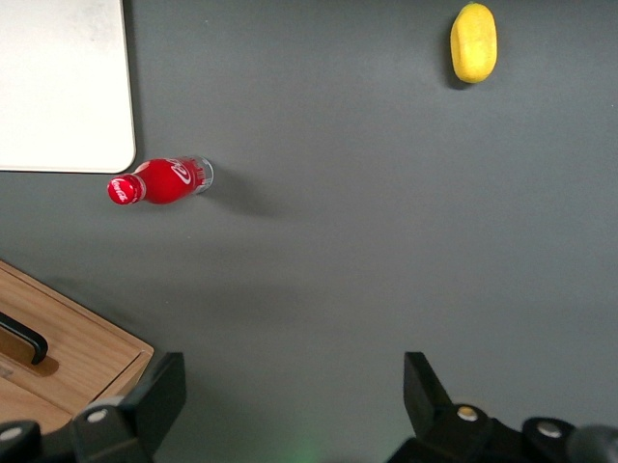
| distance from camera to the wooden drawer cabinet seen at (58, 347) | 48.3 centimetres |
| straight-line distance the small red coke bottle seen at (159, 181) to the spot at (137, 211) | 17.5 centimetres |
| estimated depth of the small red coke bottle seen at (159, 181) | 38.6 centimetres |
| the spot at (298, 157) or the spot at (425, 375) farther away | The spot at (298, 157) |
